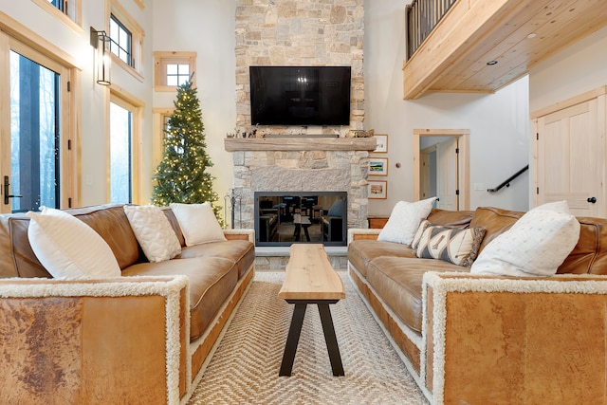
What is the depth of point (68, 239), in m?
1.431
